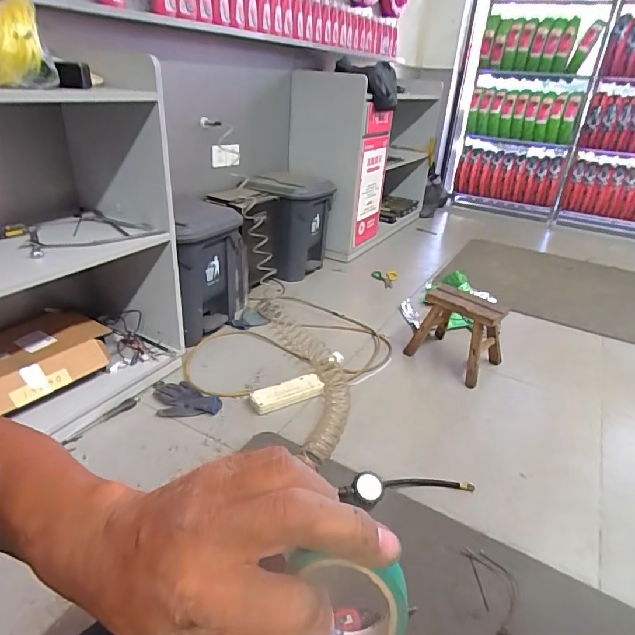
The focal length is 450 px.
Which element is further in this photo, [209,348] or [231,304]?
[231,304]

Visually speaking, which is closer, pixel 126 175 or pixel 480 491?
pixel 480 491

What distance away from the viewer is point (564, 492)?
115.7cm

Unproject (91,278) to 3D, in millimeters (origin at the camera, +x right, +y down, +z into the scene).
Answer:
(-751, -131, 1501)

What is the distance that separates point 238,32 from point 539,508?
1.988 metres

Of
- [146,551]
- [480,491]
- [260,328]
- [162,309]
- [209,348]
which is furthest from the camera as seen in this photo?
[260,328]

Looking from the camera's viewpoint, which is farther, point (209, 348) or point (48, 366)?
point (209, 348)

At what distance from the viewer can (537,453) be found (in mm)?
1311

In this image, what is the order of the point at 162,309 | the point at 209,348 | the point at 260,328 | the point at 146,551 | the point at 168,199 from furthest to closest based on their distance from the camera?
1. the point at 260,328
2. the point at 209,348
3. the point at 162,309
4. the point at 168,199
5. the point at 146,551

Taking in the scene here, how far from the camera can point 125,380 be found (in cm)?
141.4

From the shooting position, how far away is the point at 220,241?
64.82 inches

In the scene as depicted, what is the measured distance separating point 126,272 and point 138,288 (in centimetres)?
6.8

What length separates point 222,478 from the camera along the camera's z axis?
8.74 inches

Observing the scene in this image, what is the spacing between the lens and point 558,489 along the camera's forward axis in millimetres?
1173

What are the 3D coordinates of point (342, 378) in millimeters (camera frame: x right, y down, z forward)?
(87, 209, 1548)

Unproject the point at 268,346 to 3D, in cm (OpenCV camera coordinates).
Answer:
(-19.0, 11.3, 175.8)

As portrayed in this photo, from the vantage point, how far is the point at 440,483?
1184mm

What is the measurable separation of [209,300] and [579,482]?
1338 millimetres

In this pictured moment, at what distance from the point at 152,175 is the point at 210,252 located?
0.350 meters

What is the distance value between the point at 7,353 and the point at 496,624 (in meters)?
1.375

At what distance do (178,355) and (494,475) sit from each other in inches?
41.18

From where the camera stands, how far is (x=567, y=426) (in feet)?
4.709

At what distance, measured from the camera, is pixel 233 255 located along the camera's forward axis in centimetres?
179.3
